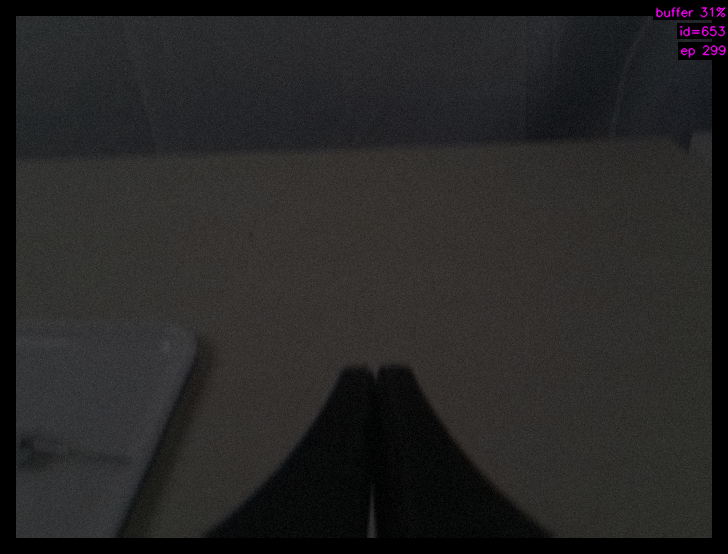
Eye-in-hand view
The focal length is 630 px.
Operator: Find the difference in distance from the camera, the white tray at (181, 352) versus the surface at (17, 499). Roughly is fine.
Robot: 8 cm
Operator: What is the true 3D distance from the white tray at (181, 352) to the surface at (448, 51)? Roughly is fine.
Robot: 49 cm
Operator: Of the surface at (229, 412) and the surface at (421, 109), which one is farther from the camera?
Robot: The surface at (421, 109)
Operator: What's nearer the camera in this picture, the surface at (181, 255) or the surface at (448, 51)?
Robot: The surface at (181, 255)
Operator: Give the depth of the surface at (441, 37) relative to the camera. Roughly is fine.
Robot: 71 cm
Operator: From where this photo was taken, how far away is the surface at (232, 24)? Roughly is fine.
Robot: 72 cm
